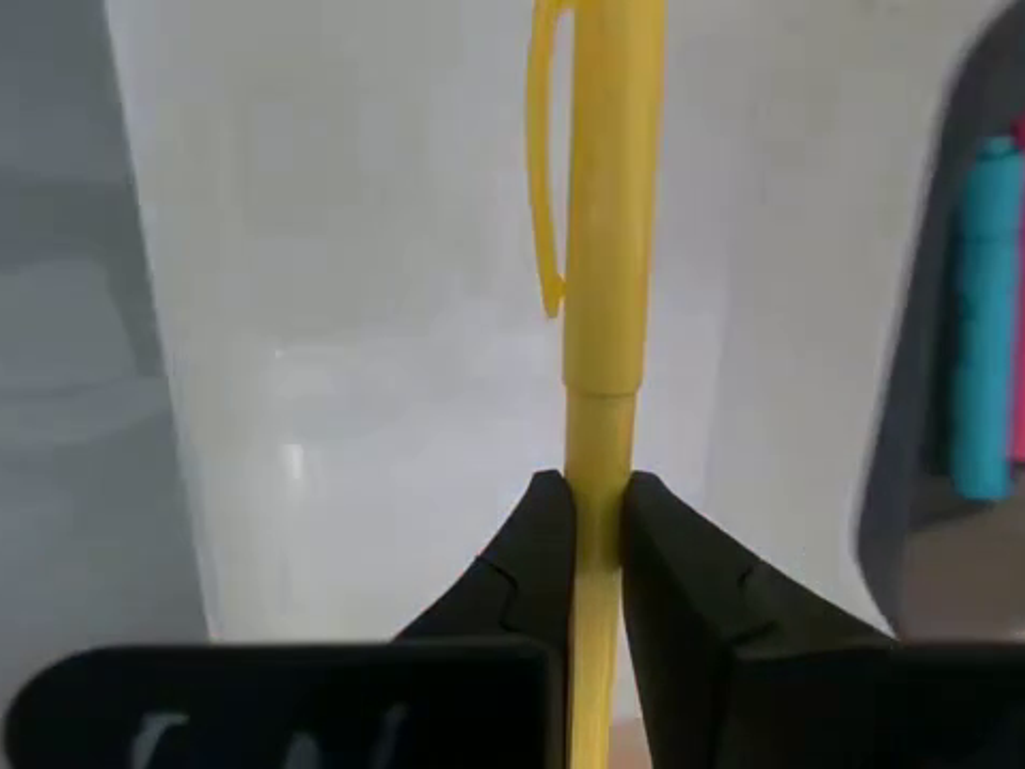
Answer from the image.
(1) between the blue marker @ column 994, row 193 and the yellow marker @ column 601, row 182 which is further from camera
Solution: the blue marker
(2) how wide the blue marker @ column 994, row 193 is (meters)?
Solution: 0.017 meters
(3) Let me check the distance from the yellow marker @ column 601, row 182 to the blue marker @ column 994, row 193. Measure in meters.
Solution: 0.169 meters
